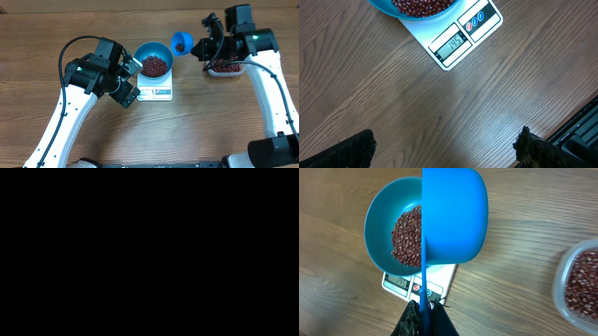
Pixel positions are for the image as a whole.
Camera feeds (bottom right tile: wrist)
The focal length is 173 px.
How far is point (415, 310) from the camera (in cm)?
8.2
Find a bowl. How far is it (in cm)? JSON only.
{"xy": [376, 227], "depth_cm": 33.8}
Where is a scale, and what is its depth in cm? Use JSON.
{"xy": [401, 282], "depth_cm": 37.8}
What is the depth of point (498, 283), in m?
0.312
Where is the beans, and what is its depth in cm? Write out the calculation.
Position in the image: (406, 237)
Opposite edges: (406, 211), (406, 265)
Size in the image = 265 − 211 = 54 px
Physical size ≈ 11.0 cm
Distance = focal length × physical size ÷ size in the image = 173 × 11.0 ÷ 54 = 35.2 cm
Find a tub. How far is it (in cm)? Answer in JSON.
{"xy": [560, 285], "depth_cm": 21.6}
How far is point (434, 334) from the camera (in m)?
0.070
